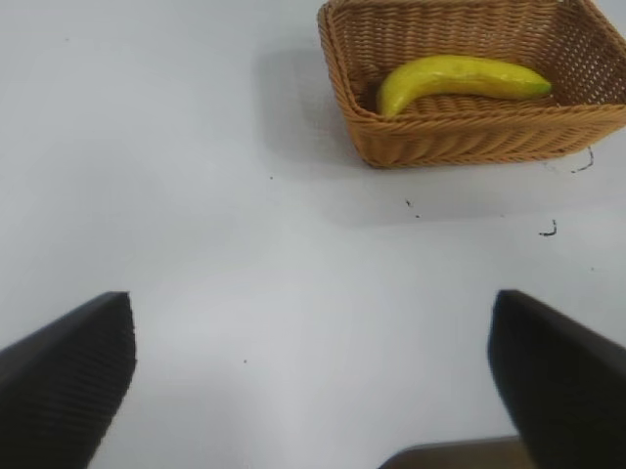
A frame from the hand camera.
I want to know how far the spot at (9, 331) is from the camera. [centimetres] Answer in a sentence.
The spot at (9, 331) sits 32.1 centimetres from the camera.
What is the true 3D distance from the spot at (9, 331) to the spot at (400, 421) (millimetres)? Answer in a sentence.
The straight-line distance between the spot at (9, 331) and the spot at (400, 421) is 249 millimetres.
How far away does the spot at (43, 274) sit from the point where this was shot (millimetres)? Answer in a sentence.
Seen from the camera, the spot at (43, 274) lies at a depth of 345 millimetres.
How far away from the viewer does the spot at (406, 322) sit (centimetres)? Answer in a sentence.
Relative to the camera, the spot at (406, 322) sits at a depth of 33.8 centimetres.
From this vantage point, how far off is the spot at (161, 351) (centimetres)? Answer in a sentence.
The distance from the camera to the spot at (161, 351) is 31.9 centimetres.
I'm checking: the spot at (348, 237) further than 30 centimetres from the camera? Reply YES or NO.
YES
